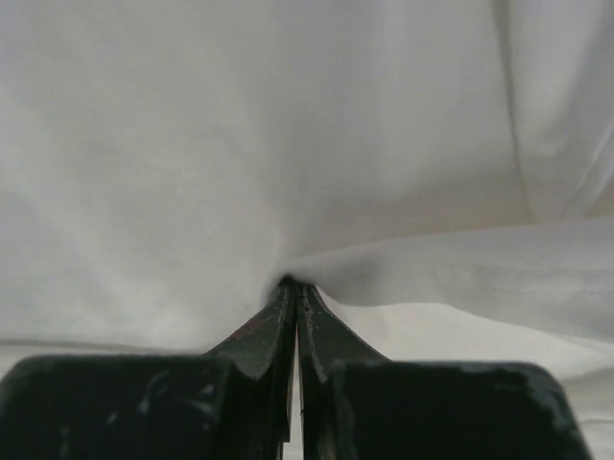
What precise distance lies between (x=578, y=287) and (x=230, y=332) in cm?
15.9

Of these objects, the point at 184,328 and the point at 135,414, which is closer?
the point at 135,414

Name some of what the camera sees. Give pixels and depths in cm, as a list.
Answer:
- cloth (287, 144): 13.0 cm

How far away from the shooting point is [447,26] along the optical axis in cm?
10.1

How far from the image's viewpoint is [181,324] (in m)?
0.206

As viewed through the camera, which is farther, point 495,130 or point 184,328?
point 184,328

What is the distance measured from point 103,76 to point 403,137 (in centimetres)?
10.3

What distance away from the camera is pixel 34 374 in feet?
0.107

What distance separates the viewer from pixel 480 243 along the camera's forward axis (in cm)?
14.0

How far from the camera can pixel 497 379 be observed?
33mm

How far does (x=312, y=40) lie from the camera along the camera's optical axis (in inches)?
4.29

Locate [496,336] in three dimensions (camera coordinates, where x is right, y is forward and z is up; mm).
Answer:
(88, 174, -48)

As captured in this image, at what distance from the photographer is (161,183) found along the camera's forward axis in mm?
149

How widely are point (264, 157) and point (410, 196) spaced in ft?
0.178

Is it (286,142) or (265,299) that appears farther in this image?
(265,299)

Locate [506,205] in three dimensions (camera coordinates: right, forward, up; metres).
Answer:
(0.070, 0.131, 0.010)

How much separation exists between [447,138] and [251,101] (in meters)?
0.064

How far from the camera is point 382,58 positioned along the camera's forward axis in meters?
0.108
